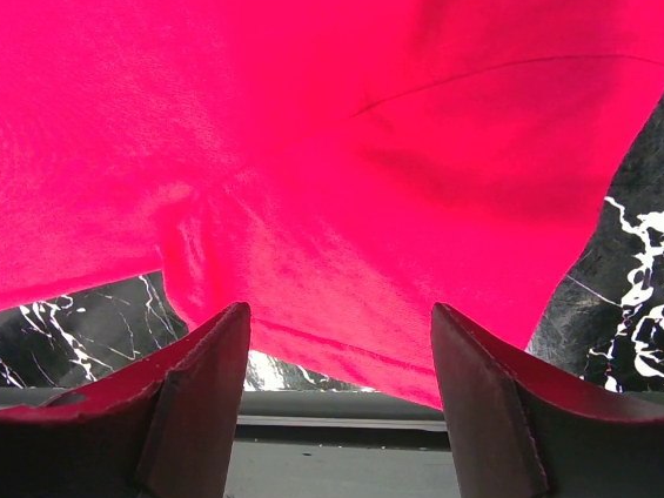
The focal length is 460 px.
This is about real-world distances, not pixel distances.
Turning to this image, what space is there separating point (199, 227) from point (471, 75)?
5.12 inches

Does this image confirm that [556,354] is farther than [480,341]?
Yes

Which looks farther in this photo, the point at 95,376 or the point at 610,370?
the point at 95,376

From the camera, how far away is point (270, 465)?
0.984 feet

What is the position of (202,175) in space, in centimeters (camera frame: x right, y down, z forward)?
(-5.7, -3.2, 20.5)

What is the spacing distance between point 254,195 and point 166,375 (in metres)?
0.122

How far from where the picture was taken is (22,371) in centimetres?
32.5

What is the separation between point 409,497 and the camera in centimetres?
27.7

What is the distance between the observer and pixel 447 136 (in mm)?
169

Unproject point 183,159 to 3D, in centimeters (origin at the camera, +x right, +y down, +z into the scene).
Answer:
(-6.5, -4.0, 20.4)

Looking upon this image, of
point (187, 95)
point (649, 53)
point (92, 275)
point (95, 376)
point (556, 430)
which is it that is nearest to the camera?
point (556, 430)

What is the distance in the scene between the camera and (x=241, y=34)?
0.172 metres

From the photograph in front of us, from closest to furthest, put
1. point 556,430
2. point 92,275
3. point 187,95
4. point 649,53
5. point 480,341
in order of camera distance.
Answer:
point 556,430 < point 480,341 < point 649,53 < point 187,95 < point 92,275

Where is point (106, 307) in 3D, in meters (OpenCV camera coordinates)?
(-0.131, 0.034, 0.270)

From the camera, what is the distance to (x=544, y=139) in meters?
0.161

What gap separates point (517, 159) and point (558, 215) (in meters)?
0.028

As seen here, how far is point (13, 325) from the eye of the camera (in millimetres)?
302

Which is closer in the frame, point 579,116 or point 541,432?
point 541,432

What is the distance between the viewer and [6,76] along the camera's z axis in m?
0.208

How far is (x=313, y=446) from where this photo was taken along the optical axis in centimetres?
28.1

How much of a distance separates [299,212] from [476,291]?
0.084 metres

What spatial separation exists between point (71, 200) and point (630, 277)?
25.8 centimetres

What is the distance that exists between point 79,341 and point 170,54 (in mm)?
198
